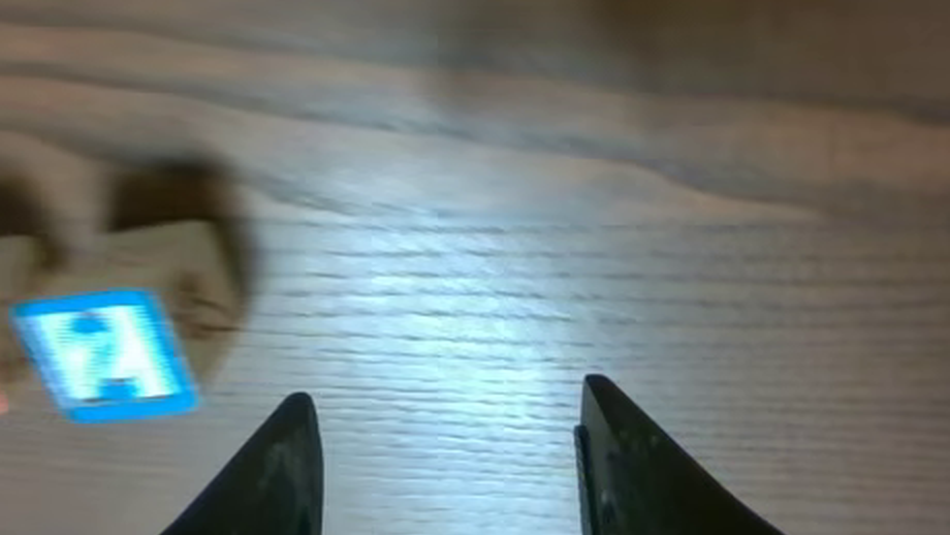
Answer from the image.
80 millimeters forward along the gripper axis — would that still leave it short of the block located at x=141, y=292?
no
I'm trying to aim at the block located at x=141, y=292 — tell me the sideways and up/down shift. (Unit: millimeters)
55 to the left and 2 up
